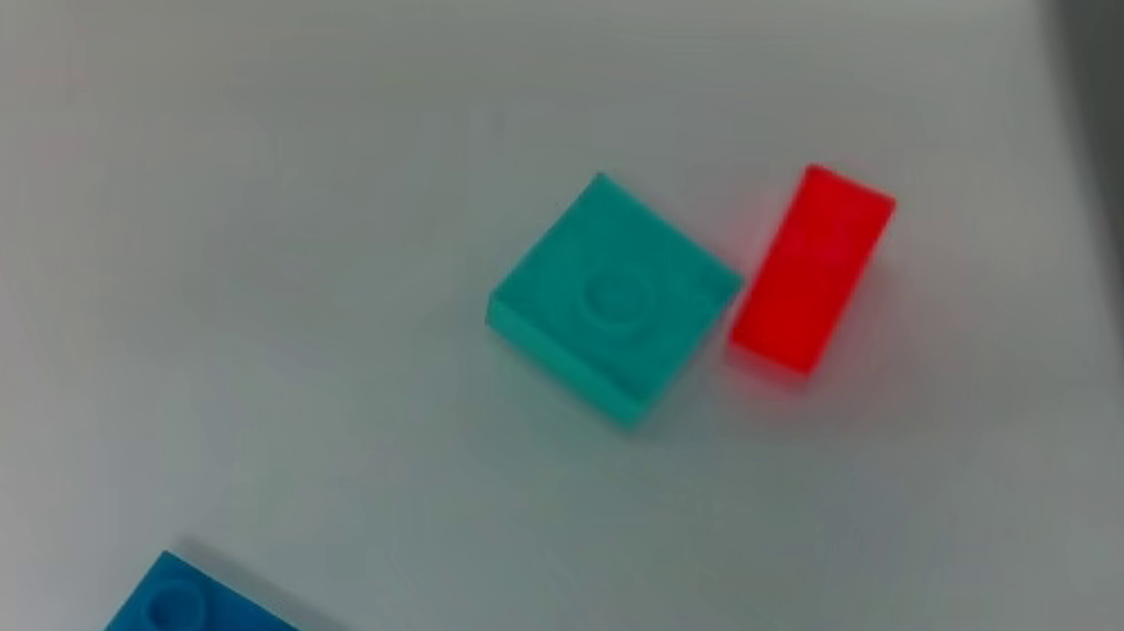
1. The red block at (817,268): how long (millimetres)?
At its longest, the red block at (817,268) measures roughly 32 millimetres.
2. Between the teal block at (615,299) and the red block at (817,268), what's the distance (millimetres)?
The actual distance between the teal block at (615,299) and the red block at (817,268) is close to 33 millimetres.
3. The teal block at (615,299) less wide than 68 millimetres? Write 1 for yes and 0 for no.
1
